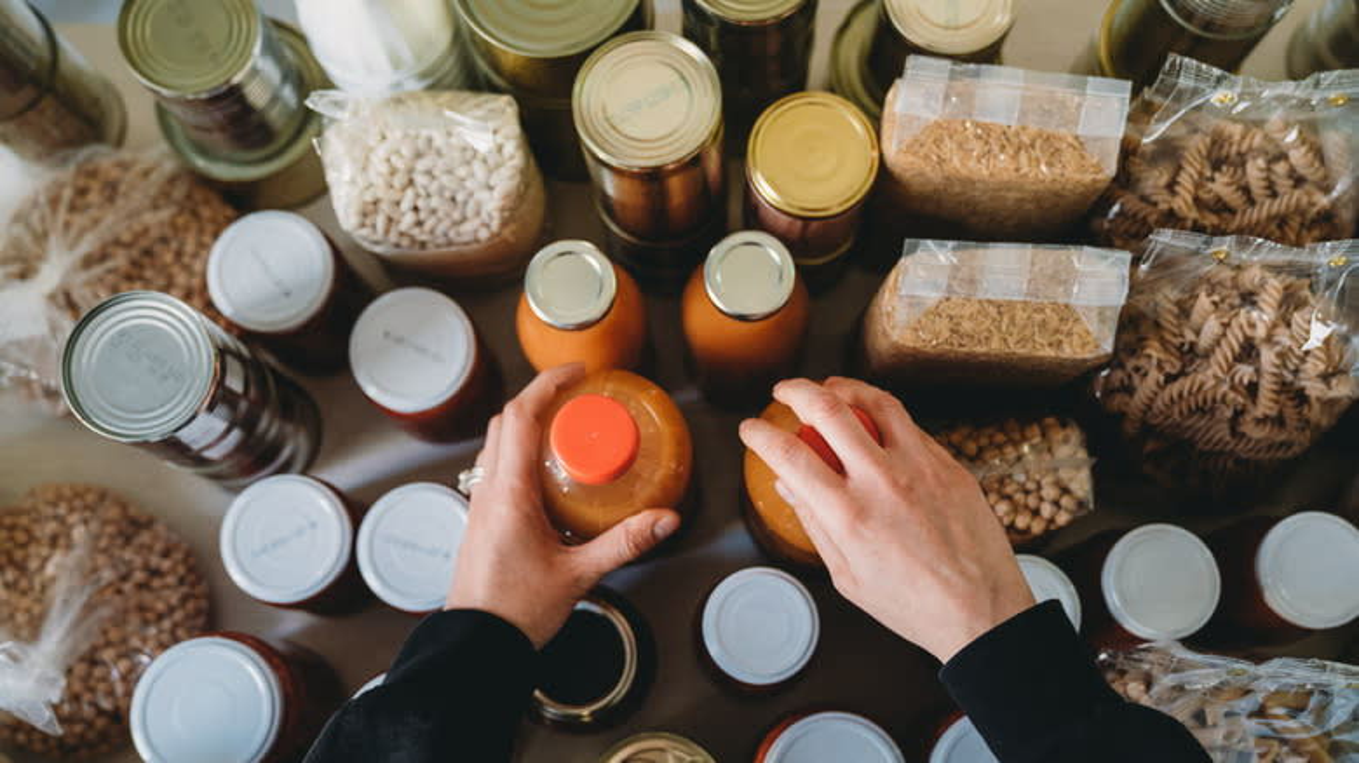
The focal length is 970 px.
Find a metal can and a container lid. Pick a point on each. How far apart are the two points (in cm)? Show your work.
Metal can: pixel (185, 391), depth ≈ 45.0 cm
Container lid: pixel (138, 366), depth ≈ 45.4 cm
Offset across the image ≈ 2.7 cm
Depth offset = 45.4 − 45.0 = 0.4 cm
Straight-line distance = √(offset across the image² + depth offset²) = √(2.7² + 0.4²) = 2.7 cm
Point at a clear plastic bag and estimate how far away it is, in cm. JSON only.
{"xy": [993, 314], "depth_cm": 43.0}
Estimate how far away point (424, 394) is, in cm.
47.7
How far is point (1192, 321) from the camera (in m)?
0.447
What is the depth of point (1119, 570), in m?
0.454
